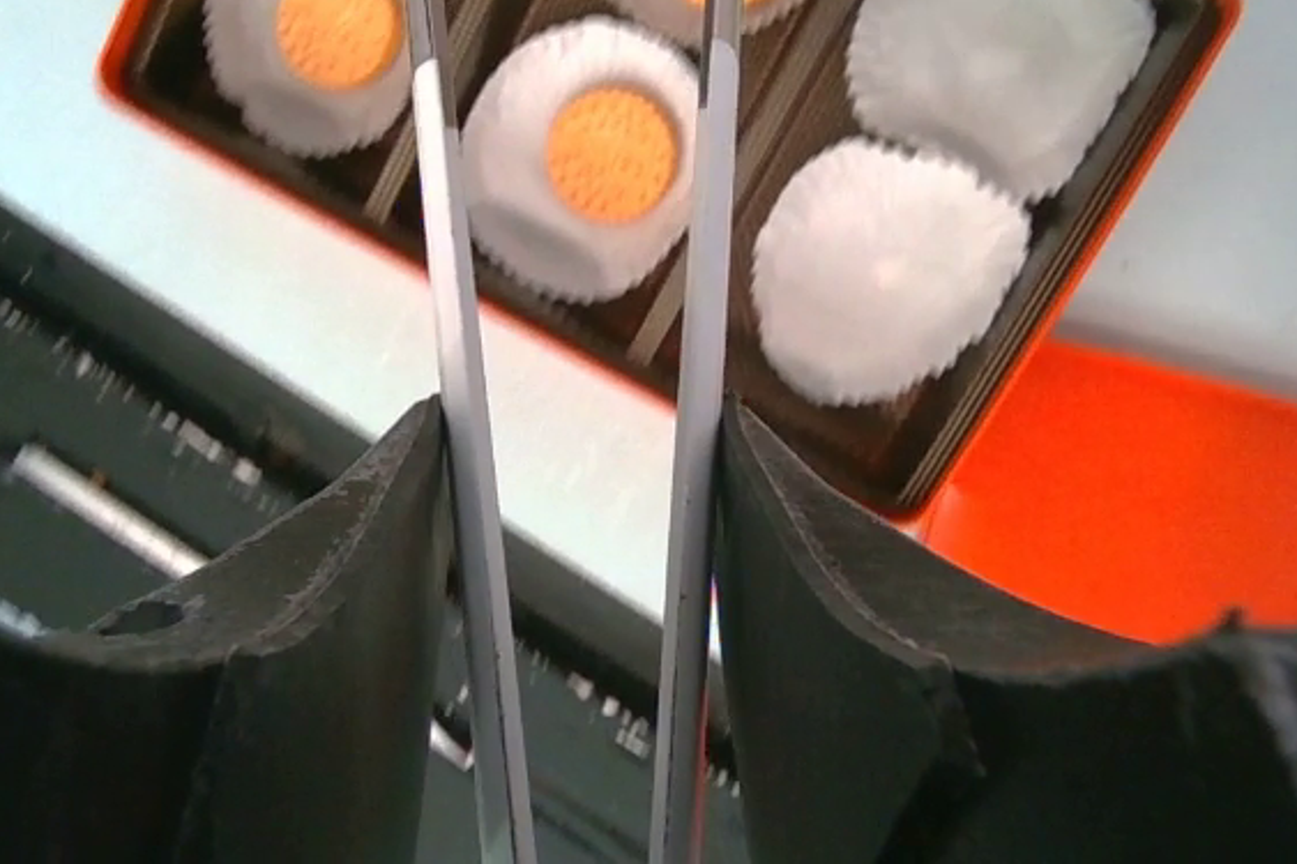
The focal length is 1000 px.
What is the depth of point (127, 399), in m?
0.412
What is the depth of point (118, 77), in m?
0.343
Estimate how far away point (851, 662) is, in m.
0.062
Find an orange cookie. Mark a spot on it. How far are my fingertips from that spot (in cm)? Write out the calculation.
Where the fingertips would meet: at (582, 424), depth ~ 14.9 cm
Orange cookie: at (609, 144), depth ~ 35.7 cm
Forward = object depth - fingertip depth = 35.7 - 14.9 = 20.8 cm
Right of the fingertips ~ 0.7 cm
Down from the fingertips ~ -7.7 cm
Total distance = sqrt(forward**2 + right**2 + down**2) = sqrt(20.8**2 + 0.7**2 + (-7.7)**2) = 22.2 cm
